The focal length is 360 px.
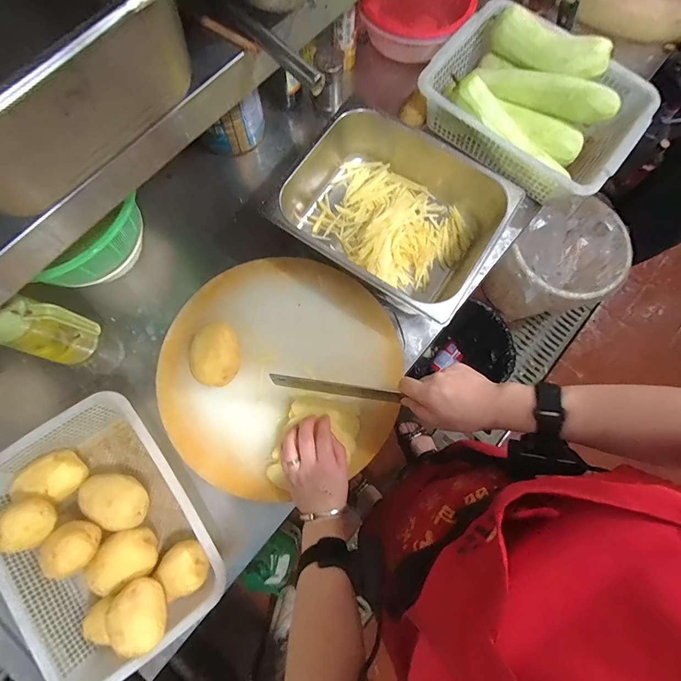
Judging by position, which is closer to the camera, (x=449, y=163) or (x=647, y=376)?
(x=449, y=163)

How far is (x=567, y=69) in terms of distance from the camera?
538mm

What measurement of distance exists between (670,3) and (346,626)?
1002mm

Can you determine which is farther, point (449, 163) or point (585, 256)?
point (585, 256)

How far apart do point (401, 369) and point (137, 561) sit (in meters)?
0.430

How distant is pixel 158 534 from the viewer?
497 millimetres

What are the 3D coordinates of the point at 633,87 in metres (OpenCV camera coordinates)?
(0.451, -0.389, 0.556)

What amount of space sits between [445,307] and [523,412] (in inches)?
6.96

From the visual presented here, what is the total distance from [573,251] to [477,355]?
38.5 centimetres

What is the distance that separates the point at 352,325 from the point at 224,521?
34.7 cm

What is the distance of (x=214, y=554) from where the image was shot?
43.8 centimetres

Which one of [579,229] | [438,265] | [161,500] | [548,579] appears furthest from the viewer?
[579,229]

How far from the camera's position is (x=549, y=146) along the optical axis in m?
0.578

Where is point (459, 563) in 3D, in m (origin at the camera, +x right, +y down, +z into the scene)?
(0.095, 0.178, 0.288)

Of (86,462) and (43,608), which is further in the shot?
(86,462)

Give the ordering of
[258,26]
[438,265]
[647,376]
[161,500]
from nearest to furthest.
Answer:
[258,26], [161,500], [438,265], [647,376]

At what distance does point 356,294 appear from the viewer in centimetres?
56.1

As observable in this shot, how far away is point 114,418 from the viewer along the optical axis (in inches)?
20.32

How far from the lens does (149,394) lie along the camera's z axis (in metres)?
0.559

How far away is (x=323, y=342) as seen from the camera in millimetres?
555

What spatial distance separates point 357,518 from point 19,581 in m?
0.886

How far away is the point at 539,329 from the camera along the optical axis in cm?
122.4

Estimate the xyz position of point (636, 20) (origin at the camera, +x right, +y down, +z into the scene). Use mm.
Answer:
(487, -526, 593)
